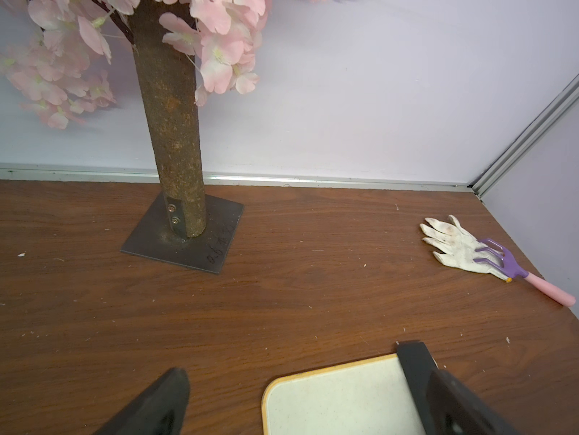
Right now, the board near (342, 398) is 25.2cm from the gripper tips.
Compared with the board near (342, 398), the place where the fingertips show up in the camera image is higher.
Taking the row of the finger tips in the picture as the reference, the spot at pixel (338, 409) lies below it.
